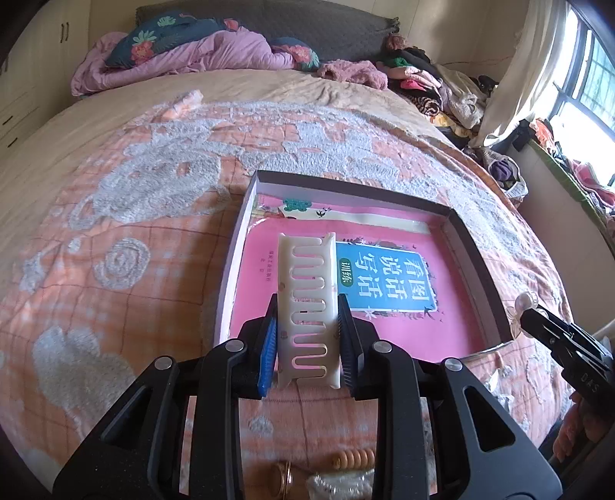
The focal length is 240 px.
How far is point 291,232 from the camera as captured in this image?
0.265 metres

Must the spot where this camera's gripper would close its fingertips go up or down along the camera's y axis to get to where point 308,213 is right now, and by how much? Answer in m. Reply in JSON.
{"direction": "up", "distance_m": 0.074}

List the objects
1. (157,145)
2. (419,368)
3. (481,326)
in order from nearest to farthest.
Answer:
1. (419,368)
2. (481,326)
3. (157,145)

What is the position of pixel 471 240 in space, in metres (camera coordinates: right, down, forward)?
(0.233, -0.007, 0.278)

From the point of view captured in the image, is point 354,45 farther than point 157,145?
Yes

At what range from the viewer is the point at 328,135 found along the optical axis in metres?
0.477

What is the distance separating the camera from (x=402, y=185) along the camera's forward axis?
1.300 feet

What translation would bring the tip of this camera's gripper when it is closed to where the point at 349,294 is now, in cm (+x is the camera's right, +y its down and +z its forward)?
(4.2, 1.3, 9.3)

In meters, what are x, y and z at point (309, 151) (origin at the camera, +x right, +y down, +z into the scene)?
(0.005, -0.167, 0.404)

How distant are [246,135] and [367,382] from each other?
17.50 inches

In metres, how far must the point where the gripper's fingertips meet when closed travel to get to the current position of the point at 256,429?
0.108

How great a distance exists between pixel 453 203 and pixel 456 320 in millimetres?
273

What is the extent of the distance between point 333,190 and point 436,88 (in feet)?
5.085

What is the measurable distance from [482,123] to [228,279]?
72.34 inches

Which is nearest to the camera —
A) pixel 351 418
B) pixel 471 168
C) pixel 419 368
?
pixel 419 368

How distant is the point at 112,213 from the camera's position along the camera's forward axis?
228 millimetres

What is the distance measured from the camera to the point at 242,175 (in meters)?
0.314

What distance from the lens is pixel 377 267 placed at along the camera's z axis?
0.251 m

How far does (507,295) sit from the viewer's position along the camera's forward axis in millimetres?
261

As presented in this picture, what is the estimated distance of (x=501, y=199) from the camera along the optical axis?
0.499 m

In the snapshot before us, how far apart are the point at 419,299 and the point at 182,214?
0.937 ft

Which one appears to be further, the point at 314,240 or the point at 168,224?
the point at 168,224

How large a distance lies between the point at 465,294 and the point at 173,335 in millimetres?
331

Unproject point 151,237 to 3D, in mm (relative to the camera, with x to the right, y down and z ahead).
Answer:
(-167, -8, 216)

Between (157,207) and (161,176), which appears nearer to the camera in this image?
(157,207)

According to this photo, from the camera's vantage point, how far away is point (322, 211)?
0.985 ft

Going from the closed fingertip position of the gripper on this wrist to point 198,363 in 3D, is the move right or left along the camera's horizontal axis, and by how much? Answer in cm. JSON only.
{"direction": "left", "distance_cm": 3.9}
